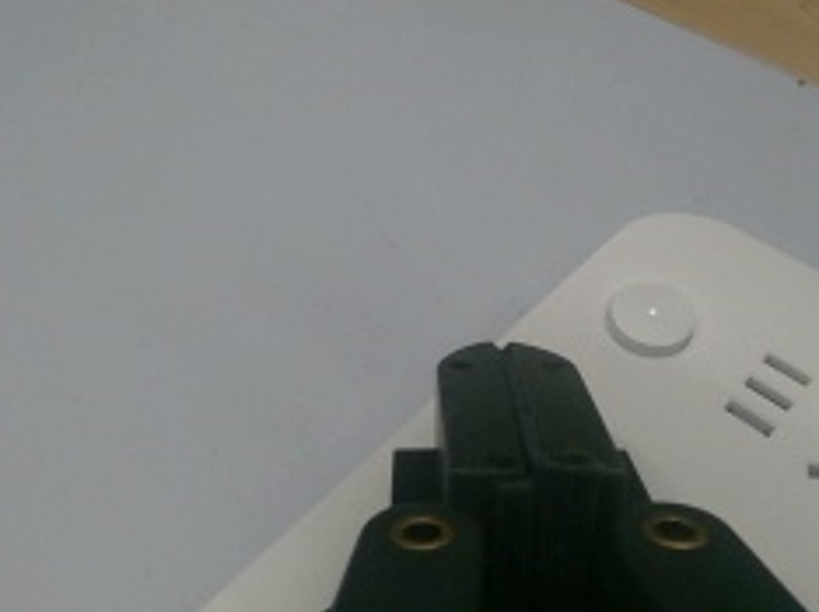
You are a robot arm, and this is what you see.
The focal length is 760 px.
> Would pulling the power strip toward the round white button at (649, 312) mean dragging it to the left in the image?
yes
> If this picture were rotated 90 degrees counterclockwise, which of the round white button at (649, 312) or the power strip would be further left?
the round white button
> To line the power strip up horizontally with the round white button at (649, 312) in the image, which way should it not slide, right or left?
right
